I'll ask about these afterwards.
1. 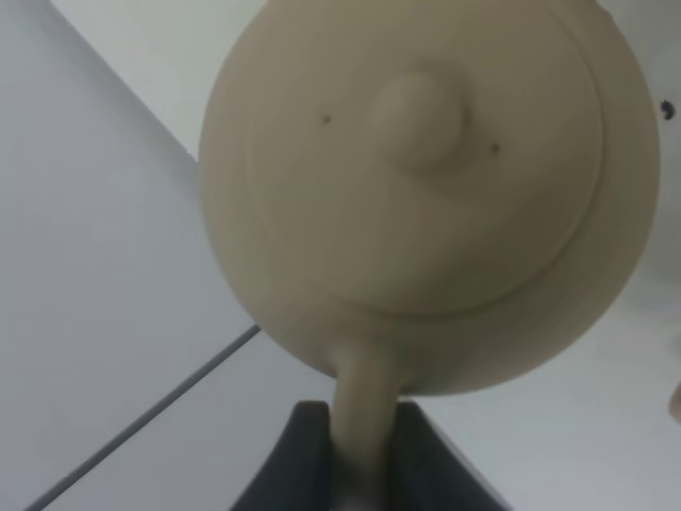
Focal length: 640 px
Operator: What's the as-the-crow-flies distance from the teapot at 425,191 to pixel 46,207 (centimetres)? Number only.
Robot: 31.5
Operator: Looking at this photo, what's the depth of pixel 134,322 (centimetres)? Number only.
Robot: 35.1
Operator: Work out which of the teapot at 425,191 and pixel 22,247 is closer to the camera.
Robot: teapot at 425,191
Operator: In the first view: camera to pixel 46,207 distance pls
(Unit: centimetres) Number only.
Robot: 35.9
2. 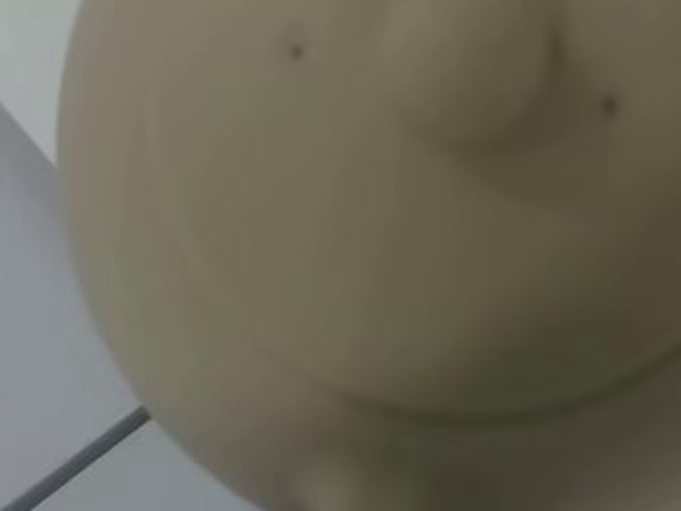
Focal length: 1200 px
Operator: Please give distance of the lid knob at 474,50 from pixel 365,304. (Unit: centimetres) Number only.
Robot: 2.2
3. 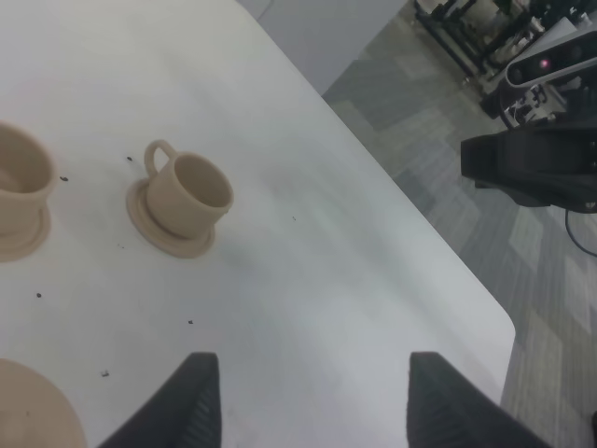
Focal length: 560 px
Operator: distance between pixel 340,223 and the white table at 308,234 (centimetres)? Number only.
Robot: 6.3
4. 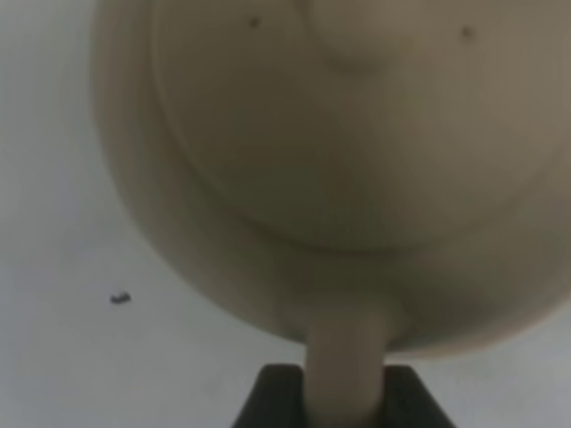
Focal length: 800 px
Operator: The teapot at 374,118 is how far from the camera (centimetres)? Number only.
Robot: 17.0
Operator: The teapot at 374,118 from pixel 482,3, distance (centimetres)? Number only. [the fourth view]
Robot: 3.3
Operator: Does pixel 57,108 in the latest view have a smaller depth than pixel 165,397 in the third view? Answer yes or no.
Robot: No.
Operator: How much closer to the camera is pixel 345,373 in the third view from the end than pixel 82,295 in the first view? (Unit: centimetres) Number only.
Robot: 24.8
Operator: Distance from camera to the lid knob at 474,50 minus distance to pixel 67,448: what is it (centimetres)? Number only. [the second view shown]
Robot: -24.9
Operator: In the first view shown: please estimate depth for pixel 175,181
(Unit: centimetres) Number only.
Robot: 37.0
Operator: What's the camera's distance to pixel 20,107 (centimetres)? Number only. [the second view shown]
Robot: 34.4
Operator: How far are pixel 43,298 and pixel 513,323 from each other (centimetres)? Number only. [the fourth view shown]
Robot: 11.1
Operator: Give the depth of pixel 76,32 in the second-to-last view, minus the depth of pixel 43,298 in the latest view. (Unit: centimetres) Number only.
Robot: 25.6
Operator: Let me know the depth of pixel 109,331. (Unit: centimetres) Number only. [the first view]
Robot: 34.7
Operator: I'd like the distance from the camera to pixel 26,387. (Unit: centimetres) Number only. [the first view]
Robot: 33.0
